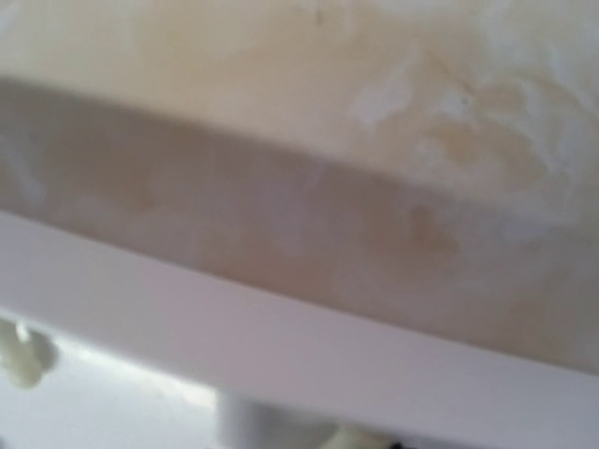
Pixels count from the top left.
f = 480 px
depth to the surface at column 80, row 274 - 0.086 metres
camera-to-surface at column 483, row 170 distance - 0.088 metres
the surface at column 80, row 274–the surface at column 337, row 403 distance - 0.053 metres
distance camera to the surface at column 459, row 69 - 0.085 metres
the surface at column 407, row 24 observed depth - 0.084 metres
